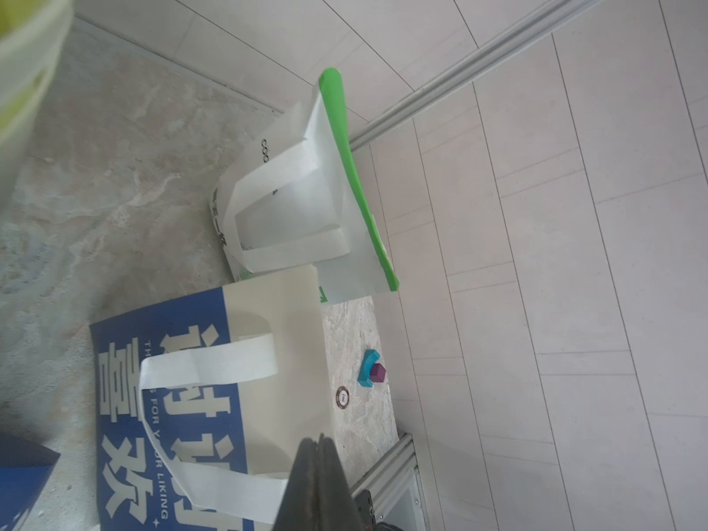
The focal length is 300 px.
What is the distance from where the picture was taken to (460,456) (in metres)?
0.69

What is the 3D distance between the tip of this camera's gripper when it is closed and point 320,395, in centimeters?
9.6

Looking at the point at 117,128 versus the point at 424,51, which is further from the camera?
the point at 424,51

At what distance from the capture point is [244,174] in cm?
32.6

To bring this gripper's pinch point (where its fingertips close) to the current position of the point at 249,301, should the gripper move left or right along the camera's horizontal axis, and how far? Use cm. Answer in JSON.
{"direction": "left", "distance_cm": 6.5}

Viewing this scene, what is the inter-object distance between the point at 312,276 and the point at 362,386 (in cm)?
51.1

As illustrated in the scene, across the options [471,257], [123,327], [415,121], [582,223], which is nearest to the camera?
[123,327]

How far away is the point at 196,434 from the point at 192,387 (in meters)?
0.03

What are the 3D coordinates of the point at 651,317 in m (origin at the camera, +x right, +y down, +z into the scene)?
(0.459, 0.078, 0.526)

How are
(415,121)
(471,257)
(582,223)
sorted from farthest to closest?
(415,121), (471,257), (582,223)

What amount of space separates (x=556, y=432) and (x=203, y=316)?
26.38 inches

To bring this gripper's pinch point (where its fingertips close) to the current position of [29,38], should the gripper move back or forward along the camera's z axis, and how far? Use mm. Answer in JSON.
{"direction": "back", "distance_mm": 17}

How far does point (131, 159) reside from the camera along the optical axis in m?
0.35

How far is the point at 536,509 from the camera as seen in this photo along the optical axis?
24.09 inches

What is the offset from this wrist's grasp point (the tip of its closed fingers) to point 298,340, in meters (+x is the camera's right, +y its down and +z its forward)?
(-0.026, -0.007, 0.100)

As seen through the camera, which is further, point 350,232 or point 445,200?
point 445,200

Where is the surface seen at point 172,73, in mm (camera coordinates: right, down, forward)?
(-274, -270, 424)

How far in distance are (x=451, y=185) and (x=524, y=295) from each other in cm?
25.7

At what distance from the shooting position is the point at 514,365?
2.063 ft

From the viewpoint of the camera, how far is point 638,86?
1.731ft

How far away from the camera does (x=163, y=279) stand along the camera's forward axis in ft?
1.16

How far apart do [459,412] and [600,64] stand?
2.130 ft

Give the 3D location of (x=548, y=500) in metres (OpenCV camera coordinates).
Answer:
(0.368, 0.421, 0.601)

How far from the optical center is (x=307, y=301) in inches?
7.61

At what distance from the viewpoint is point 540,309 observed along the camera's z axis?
23.76 inches

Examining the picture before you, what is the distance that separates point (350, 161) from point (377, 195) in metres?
0.53

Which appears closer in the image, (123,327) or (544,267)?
(123,327)
